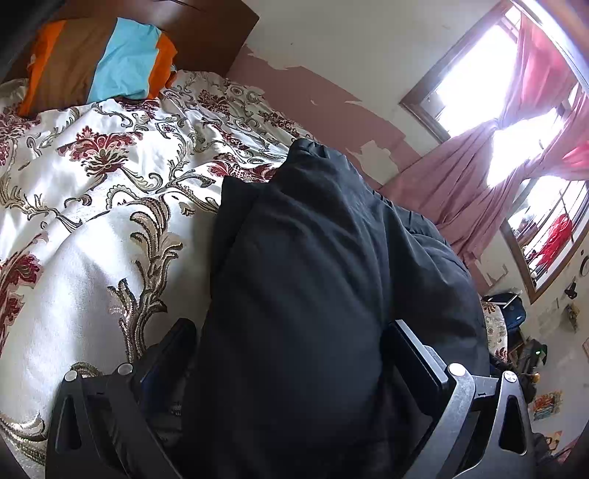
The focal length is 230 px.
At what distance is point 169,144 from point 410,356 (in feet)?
1.357

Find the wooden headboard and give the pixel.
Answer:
(206, 29)

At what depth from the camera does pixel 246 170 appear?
0.353 meters

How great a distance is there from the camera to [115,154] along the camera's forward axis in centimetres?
21.6

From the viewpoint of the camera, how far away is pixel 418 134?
83.5cm

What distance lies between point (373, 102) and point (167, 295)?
1.127m

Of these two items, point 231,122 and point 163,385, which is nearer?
point 163,385

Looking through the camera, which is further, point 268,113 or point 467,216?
point 467,216

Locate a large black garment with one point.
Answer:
[324,279]

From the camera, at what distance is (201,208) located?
162mm

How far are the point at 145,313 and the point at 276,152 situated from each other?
1.999 feet

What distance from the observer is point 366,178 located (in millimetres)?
1012

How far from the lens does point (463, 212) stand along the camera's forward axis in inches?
34.25

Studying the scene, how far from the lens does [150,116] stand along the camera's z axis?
1.194 ft

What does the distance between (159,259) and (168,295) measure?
0.86 inches

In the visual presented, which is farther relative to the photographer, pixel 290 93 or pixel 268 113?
pixel 290 93

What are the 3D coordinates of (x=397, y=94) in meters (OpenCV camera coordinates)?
(0.499, -0.757, 0.770)

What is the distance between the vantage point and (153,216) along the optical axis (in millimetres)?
126

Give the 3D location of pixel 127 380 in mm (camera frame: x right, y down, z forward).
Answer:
(-54, 41, 52)
